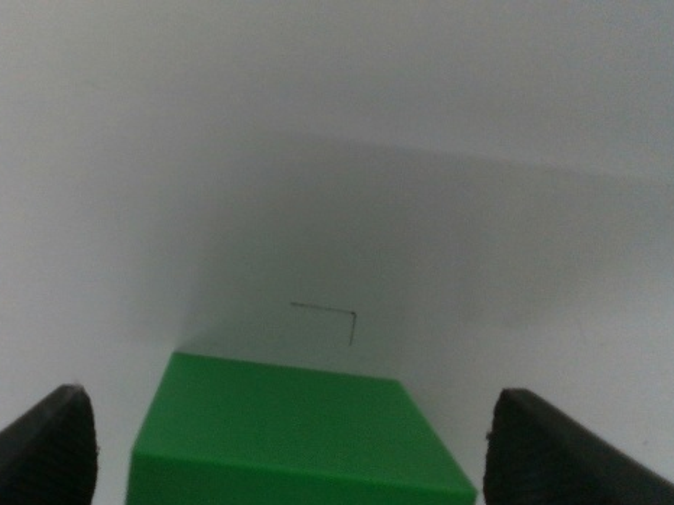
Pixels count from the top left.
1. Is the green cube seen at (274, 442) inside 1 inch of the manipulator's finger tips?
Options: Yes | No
Yes
